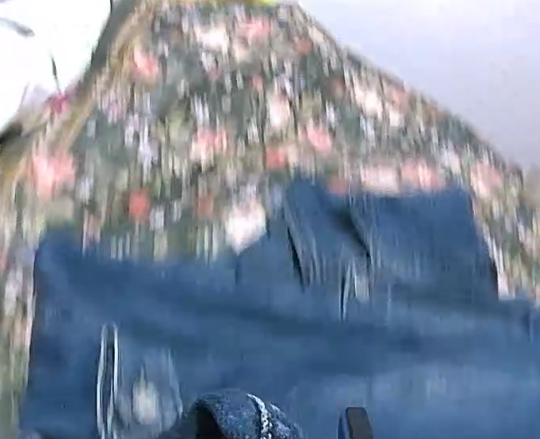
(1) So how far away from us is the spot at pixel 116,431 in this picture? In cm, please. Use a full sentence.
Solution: The spot at pixel 116,431 sits 24.7 centimeters from the camera.
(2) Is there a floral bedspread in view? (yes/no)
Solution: yes
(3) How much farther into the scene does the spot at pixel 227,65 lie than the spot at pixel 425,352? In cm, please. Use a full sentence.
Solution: From the camera, the spot at pixel 227,65 is more distant than the spot at pixel 425,352 by 26.5 centimeters.
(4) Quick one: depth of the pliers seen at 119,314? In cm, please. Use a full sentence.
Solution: I don't see any pliers in this image.
